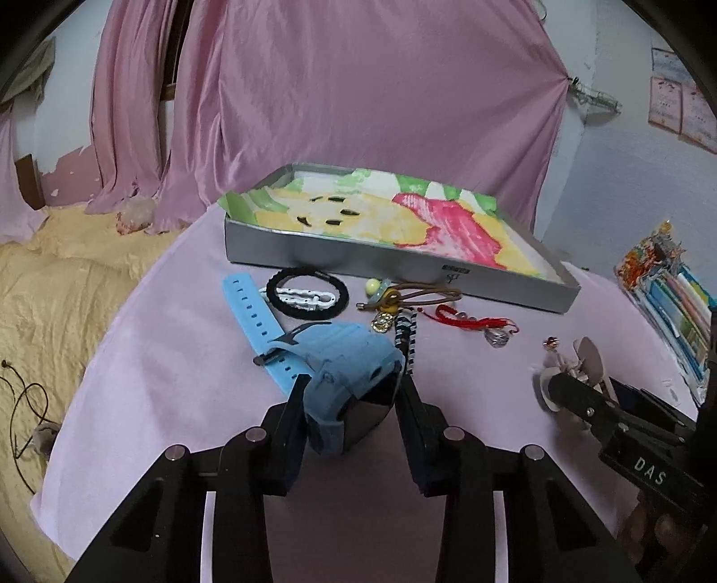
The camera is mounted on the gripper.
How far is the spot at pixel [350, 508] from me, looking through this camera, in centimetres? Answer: 9.5 centimetres
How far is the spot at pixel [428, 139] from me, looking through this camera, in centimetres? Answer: 85.5 centimetres
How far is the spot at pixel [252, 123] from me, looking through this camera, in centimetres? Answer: 72.4 centimetres
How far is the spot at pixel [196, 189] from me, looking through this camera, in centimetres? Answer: 71.6 centimetres
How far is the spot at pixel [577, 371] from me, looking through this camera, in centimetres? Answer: 12.7 centimetres
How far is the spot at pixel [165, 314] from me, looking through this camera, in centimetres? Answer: 15.2 centimetres
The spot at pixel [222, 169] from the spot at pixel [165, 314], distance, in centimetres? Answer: 78.1 centimetres
